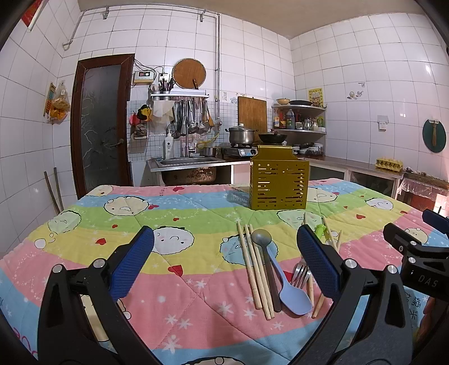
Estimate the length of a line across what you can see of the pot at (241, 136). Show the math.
True size ≈ 24.1 cm
Edges: (229, 136), (254, 135)
Apparent size = √((254 - 229)² + (136 - 135)²) = 25 px
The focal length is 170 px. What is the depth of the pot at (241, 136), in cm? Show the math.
Distance = focal length × true size / apparent size = 170 × 24.1 / 25 = 163.9 cm
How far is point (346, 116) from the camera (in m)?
1.67
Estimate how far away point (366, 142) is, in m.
1.49
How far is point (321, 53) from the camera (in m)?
1.69
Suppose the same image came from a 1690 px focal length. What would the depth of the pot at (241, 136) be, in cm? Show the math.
Distance = focal length × true size / apparent size = 1690 × 24.1 / 25 = 1629.2 cm
